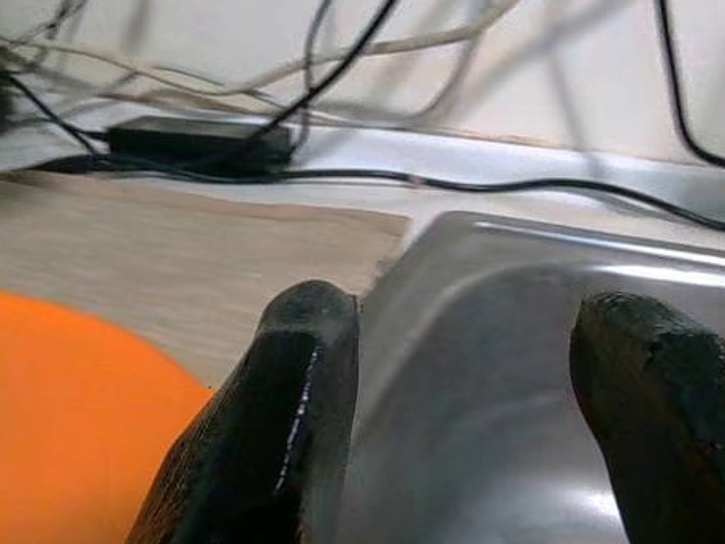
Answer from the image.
camera to pixel (314, 13) distance pls
[centimeters] No need to be exact. Leave out the unit.
Answer:
47
Along the viewing direction, how far away is pixel (676, 76), in centimeters? No need to be exact. Leave out the unit.
Answer:
34
Need depth of pixel (53, 53) from the camera. [centimeters] No need to be exact. Leave out the unit.
Answer:
57
What's the depth of pixel (516, 32) in this frame, in centimeters? No need to be exact. Leave out the unit.
Answer:
43
Depth-wise, pixel (162, 197) or pixel (226, 15): which comes first?
Answer:
pixel (162, 197)
In this picture, how far from the camera is pixel (246, 94), in centimeters? No need to be exact. Leave out the unit.
Answer:
51
Calculate the distance from pixel (246, 94) to pixel (226, 15). [centimeters] No need to be exact. Leave out the unit.
Answer:
6
Give the 3D distance separating pixel (516, 32) and pixel (676, 76). [centimeters] No need to be exact. Leave out the unit.
Answer:
13
